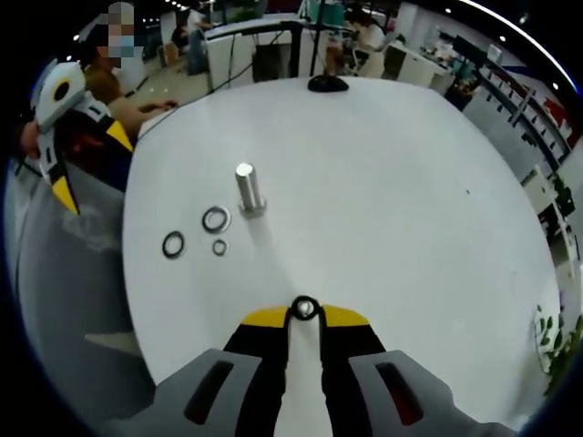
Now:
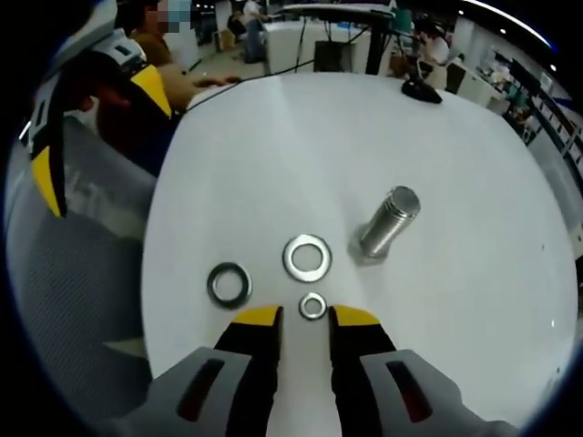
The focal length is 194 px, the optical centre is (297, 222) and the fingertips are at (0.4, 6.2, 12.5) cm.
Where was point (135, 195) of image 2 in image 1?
[110, 208]
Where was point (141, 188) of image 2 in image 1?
[114, 202]
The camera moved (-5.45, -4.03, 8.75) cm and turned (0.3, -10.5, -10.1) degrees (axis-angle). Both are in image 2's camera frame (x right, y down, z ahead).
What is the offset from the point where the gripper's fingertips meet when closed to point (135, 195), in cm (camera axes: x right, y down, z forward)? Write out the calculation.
Match in image 1: (110, 208)
Lens distortion: too large to triangulate
Depth ≈ 16.2 cm
Right of the camera ≈ -18.6 cm
Down from the camera ≈ -3.1 cm
Offset = (right, down, depth) - fingertips = (-18.6, -3.1, 16.2) - (0.4, 6.2, 12.5) = (-19.0, -9.3, 3.7) cm
Would the fingertips close on that exact spot? no
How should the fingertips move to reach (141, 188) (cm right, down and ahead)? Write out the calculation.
Match in image 1: (114, 202)
Lens distortion: too large to triangulate
Depth ≈ 17.1 cm
Right of the camera ≈ -18.4 cm
Down from the camera ≈ -4.1 cm
Offset = (right, down, depth) - fingertips = (-18.4, -4.1, 17.1) - (0.4, 6.2, 12.5) = (-18.8, -10.3, 4.6) cm
Would the fingertips close on that exact spot? no
